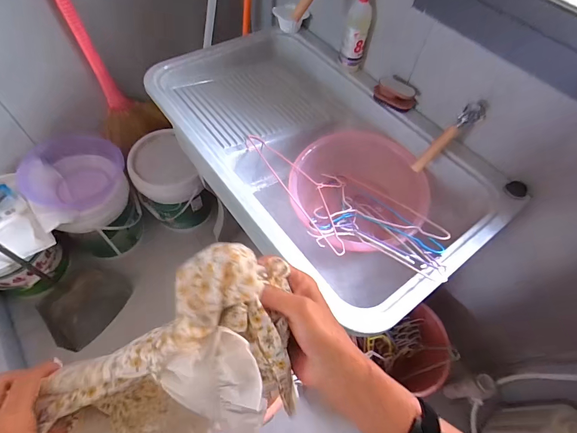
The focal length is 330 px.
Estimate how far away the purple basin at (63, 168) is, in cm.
118.3
